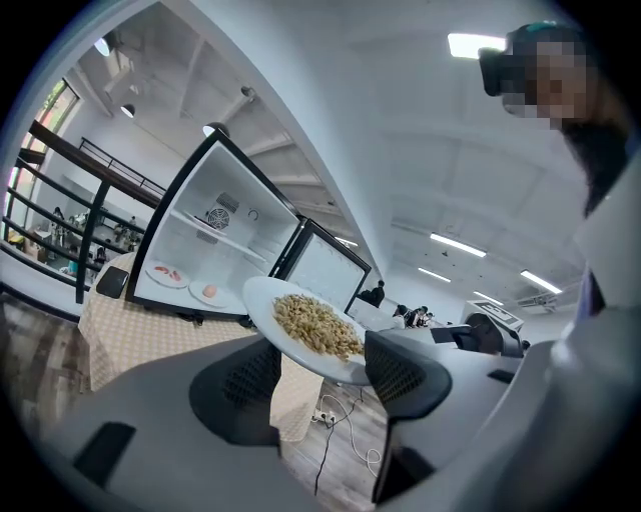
> Locate a plate and estimate the distance from the camera (m).
(305, 325), 0.10 meters
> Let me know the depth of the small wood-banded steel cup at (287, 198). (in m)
I can't spot any small wood-banded steel cup.
